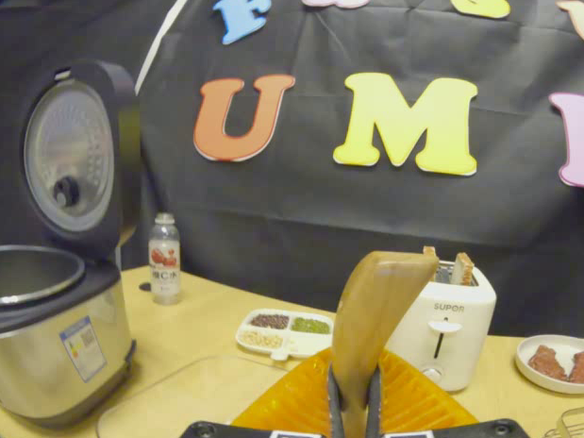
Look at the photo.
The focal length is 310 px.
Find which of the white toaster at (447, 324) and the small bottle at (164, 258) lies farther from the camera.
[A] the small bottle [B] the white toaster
[A] the small bottle

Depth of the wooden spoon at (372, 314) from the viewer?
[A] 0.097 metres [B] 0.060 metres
[A] 0.097 metres

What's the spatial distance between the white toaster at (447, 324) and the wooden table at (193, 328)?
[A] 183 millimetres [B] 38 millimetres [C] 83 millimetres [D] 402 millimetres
[D] 402 millimetres

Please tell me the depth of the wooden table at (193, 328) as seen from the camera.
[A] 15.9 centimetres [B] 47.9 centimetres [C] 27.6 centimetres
[B] 47.9 centimetres

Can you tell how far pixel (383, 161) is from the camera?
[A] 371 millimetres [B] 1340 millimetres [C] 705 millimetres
[C] 705 millimetres

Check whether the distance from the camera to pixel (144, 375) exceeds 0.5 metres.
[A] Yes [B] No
[B] No

